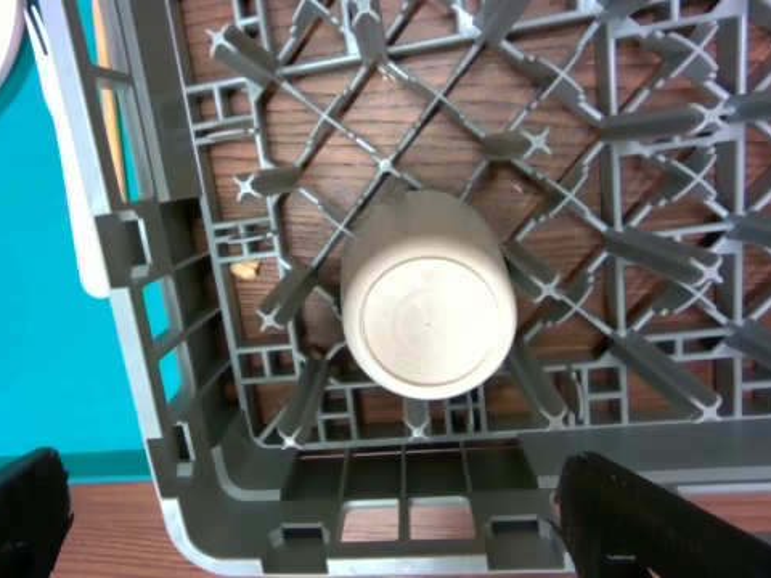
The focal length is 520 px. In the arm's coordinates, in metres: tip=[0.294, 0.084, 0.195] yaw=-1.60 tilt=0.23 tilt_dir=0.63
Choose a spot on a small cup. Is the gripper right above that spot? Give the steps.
Small cup: at (429, 315)
Spot straight below the gripper: (349, 329)
Offset right in the picture ≈ 0.026 m
Offset up in the picture ≈ 0.006 m
Picture right, in the arm's axes = (cos(yaw), sin(yaw)) = (cos(-1.60), sin(-1.60)) = (-0.029, -1.000)
Picture up, in the arm's axes = (-sin(yaw), cos(yaw)) = (1.000, -0.029)
Move = offset right × picture right + offset up × picture up = 0.026 × (-0.029, -1.000) + 0.006 × (1.000, -0.029) = (0.005, -0.026) m
Target = tip + move = (0.294, 0.084) + (0.005, -0.026) = (0.299, 0.058) m
Distance to move = √(0.005² + (-0.026)²) = 0.026 m
Lined up (within 0.02 m)? 0.026 ≥ 0.02, so no
